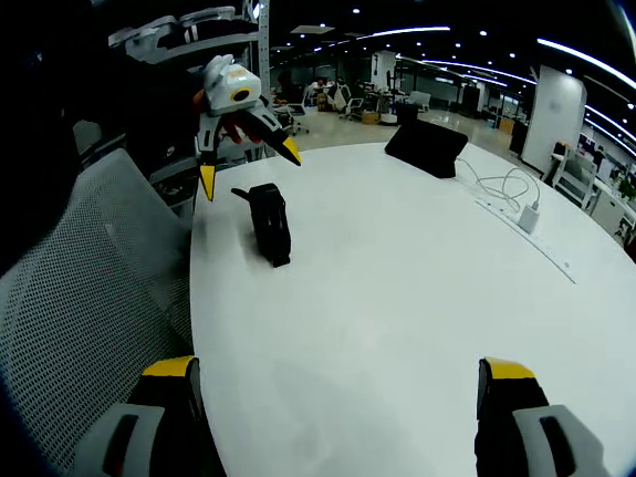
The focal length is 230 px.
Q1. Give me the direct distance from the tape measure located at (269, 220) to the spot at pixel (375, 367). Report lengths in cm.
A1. 21.4 cm

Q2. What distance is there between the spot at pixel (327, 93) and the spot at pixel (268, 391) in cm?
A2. 555.3 cm

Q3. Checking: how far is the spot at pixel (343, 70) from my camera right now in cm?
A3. 476.9 cm

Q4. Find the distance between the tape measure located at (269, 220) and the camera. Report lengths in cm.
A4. 29.8 cm

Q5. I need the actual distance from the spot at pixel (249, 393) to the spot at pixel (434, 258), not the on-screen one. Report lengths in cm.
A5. 29.4 cm

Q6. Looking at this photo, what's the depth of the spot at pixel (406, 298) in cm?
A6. 26.2 cm

